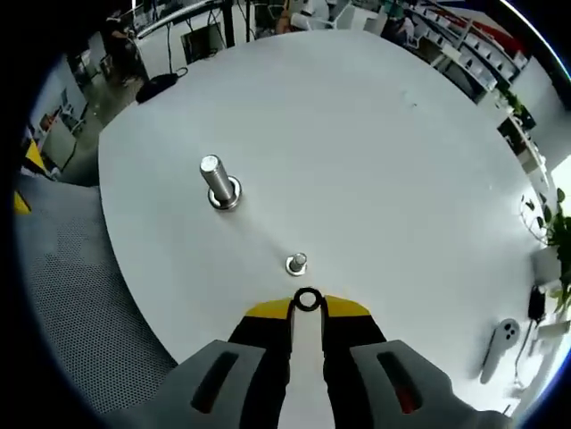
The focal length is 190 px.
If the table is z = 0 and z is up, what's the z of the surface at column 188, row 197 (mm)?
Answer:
0mm
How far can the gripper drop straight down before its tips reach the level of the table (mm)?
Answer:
50mm
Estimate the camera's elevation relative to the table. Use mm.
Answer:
187mm
